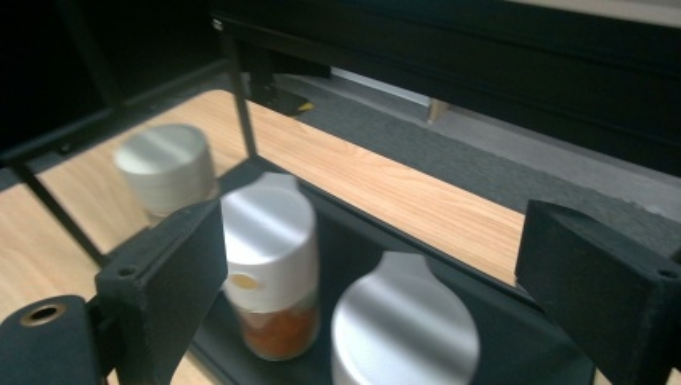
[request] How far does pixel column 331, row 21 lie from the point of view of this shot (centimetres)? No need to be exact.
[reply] 26 cm
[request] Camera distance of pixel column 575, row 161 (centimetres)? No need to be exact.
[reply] 145 cm
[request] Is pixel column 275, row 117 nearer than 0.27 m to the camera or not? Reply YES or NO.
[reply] NO
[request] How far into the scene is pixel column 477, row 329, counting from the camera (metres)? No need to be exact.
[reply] 0.29 m
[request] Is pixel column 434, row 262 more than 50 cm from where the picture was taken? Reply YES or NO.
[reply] NO
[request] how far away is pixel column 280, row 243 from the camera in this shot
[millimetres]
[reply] 188 mm
